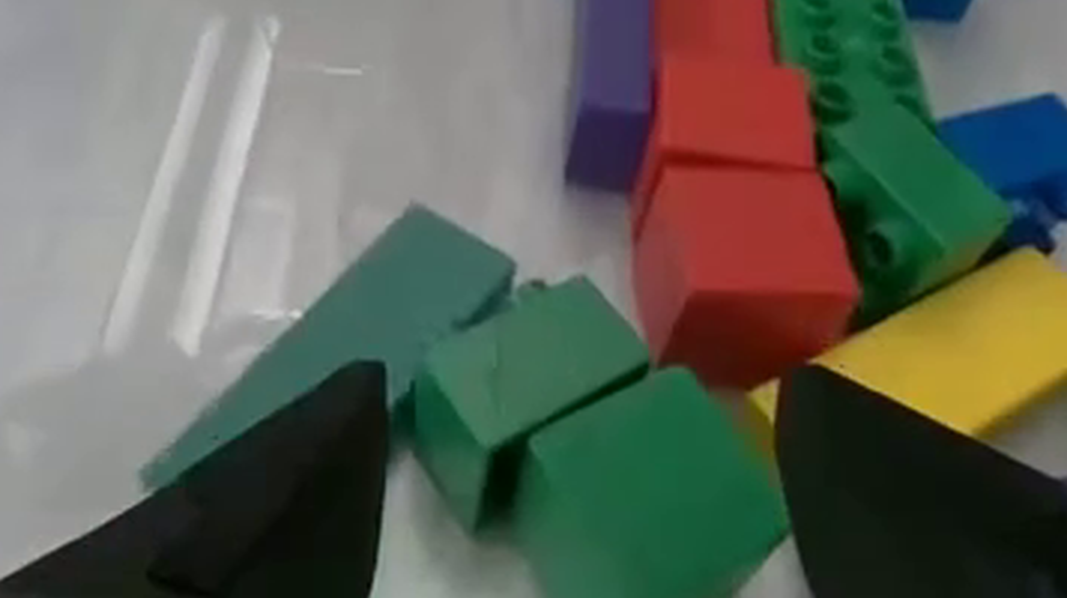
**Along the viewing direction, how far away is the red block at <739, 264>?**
~6.5 in

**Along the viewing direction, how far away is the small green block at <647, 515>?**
~5.3 in

